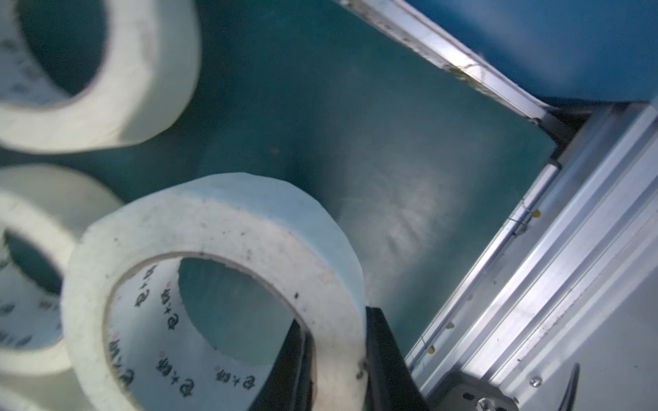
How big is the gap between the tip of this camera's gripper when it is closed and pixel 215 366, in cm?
6.6

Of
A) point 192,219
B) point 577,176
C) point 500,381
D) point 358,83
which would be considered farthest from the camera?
point 500,381

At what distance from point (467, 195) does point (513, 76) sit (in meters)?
0.102

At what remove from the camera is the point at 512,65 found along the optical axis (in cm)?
16.8

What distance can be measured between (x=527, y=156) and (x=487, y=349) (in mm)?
148

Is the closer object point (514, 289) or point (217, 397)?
point (217, 397)

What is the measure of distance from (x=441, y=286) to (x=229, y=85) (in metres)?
0.190

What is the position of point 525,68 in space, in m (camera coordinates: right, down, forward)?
(0.143, -0.088, 0.165)

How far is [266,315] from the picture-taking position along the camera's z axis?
0.569ft

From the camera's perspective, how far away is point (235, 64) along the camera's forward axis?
5.09 inches

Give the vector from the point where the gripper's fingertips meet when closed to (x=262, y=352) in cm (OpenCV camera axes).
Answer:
(-5.2, 6.3, 8.7)

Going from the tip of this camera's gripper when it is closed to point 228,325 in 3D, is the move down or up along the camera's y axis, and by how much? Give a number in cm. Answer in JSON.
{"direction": "down", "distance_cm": 3.9}

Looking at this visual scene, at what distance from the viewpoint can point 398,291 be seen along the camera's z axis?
0.561ft

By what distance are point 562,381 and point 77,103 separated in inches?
14.87

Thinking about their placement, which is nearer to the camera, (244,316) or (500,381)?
(244,316)

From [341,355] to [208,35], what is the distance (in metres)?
0.156

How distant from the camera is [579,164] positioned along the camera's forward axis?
0.537 feet

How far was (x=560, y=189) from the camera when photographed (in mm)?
167

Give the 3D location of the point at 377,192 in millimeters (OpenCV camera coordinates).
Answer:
(33, -5, 151)

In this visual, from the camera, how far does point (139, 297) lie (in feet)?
0.302

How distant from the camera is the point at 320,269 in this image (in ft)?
0.214

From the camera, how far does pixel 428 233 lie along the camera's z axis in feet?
0.522

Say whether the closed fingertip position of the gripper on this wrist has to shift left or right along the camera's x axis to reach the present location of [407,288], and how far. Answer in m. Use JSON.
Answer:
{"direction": "right", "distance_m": 0.059}

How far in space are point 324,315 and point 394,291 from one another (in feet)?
0.387

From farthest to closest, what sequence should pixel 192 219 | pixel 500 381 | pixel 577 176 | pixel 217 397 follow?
1. pixel 500 381
2. pixel 577 176
3. pixel 217 397
4. pixel 192 219

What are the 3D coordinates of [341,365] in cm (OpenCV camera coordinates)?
(0.5, 4.8, 7.2)
